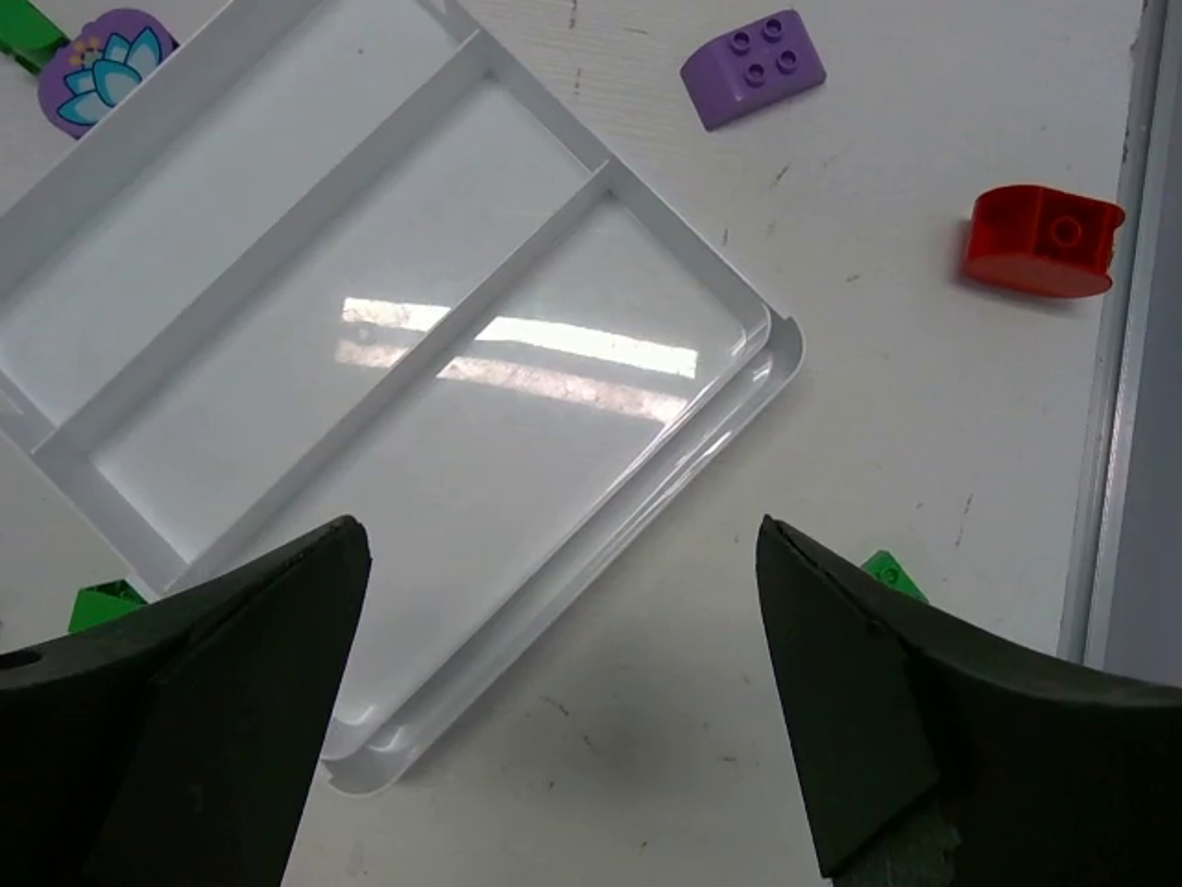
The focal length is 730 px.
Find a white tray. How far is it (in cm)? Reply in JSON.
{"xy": [342, 272], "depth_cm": 33.3}
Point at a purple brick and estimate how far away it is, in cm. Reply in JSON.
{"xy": [761, 63], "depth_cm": 32.3}
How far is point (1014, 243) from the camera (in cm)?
31.1
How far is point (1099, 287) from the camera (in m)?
0.32
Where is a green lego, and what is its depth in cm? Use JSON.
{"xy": [104, 601], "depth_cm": 30.0}
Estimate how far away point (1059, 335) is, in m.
0.34
